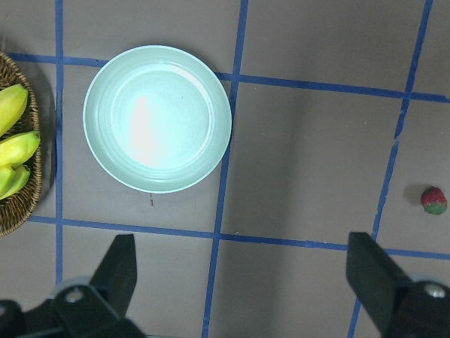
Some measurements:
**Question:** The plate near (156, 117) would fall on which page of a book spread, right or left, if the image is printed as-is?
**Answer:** left

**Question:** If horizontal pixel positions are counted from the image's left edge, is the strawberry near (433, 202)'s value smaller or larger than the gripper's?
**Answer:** larger

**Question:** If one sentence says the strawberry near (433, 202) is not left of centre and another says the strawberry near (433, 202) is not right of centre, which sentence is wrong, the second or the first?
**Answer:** the second

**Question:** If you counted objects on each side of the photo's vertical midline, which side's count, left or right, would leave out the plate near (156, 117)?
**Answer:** right

